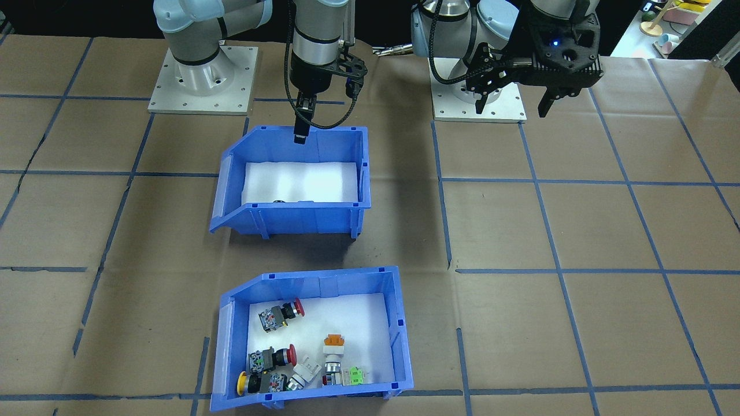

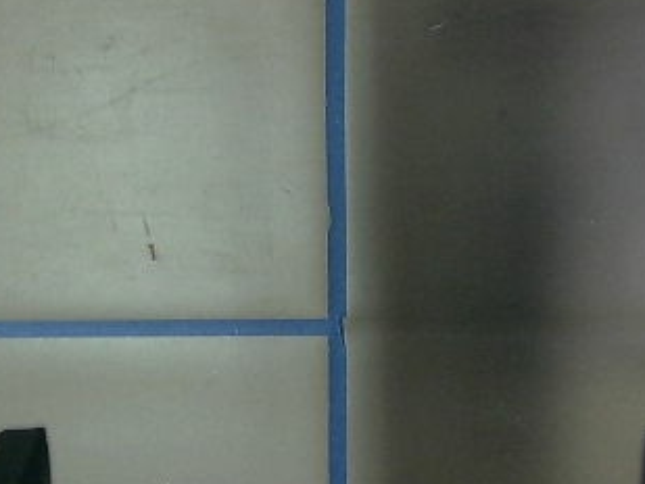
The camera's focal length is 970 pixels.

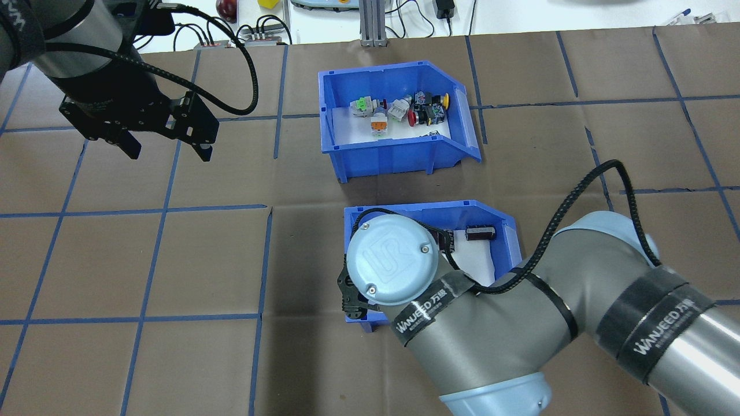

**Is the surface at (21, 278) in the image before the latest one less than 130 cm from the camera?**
yes

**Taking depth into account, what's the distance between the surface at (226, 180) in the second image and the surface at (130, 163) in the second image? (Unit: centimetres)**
around 5.3 cm

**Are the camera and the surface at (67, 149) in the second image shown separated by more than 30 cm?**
yes

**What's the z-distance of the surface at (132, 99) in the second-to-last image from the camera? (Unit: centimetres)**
around 50.8 cm

